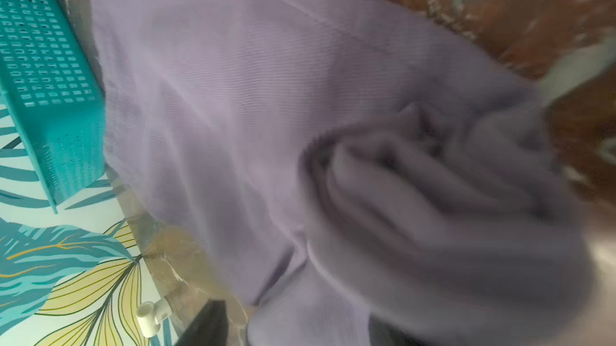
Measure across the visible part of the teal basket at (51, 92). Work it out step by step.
True span ≈ 11.6 cm
Edge pixels: (0, 92), (83, 55)
Apparent span = √((83 − 0)² + (92 − 55)²) = 91 px
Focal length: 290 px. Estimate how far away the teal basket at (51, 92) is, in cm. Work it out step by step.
Depth = focal length × true span / apparent span = 290 × 11.6 / 91 = 37.0 cm
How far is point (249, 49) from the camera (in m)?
0.135
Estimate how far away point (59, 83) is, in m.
0.398
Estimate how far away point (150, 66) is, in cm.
19.1
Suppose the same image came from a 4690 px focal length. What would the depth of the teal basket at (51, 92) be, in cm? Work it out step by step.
Depth = focal length × true span / apparent span = 4690 × 11.6 / 91 = 597.8 cm
